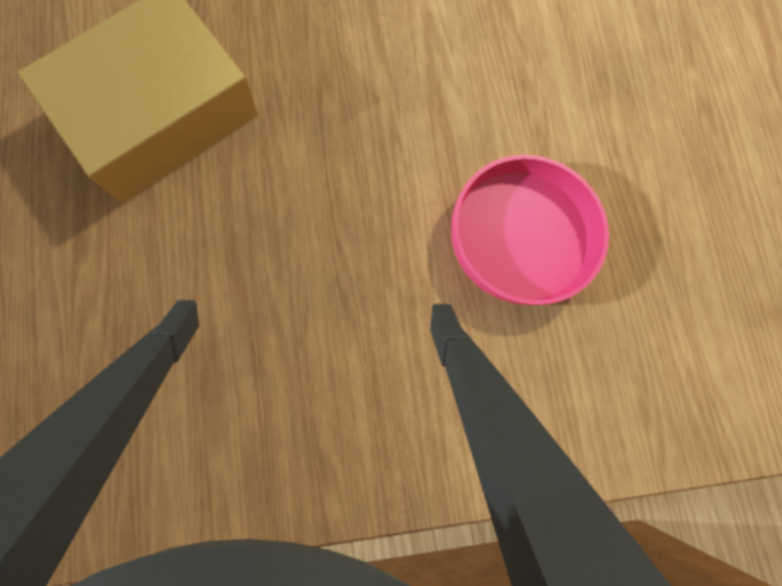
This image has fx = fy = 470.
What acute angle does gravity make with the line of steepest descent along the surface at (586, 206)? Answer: approx. 9 deg
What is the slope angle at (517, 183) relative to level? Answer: approx. 0 deg
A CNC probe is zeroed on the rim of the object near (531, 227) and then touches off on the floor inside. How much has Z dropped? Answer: approx. 1.6 centimeters
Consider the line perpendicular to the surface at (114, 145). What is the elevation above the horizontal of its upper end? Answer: approx. 90 deg
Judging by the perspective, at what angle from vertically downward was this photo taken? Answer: approx. 11 deg
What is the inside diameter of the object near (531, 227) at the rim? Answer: approx. 8.9 centimeters
